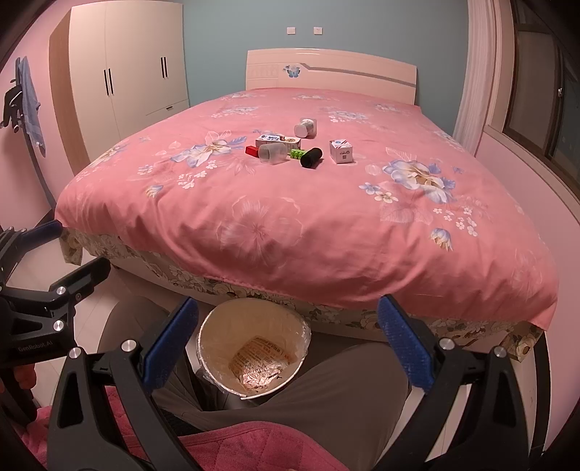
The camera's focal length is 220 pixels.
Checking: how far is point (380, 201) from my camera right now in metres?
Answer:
0.390
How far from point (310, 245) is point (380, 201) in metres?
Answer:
0.161
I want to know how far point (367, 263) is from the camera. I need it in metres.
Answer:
0.343
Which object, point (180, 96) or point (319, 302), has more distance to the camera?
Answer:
point (180, 96)
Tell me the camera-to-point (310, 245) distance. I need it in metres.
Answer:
0.363
